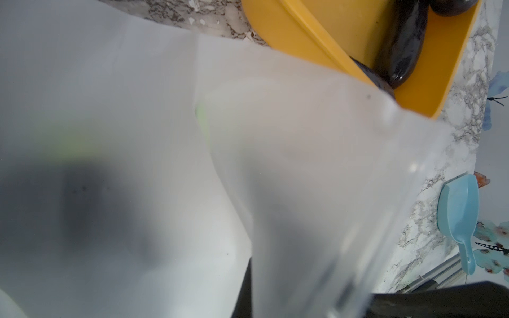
Which way across the photo must the yellow bin located at x=322, y=31 be dragged so that it reaches the dark eggplant located at x=400, y=52? Answer right or left.
Right
Imagine the robot picked up the yellow bin located at x=322, y=31 and placed it at the dark eggplant located at x=400, y=52. Would it have moved the object closer to the camera or farther from the camera?
Farther
